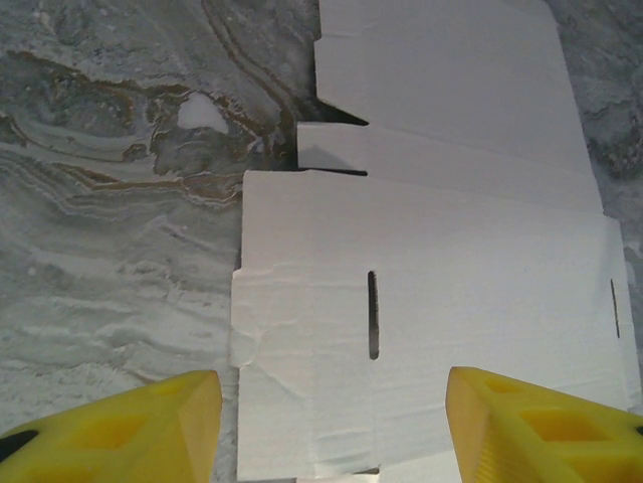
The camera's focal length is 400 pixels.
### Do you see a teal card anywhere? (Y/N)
N.

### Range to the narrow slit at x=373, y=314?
182 mm.

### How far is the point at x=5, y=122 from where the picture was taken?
137 mm.

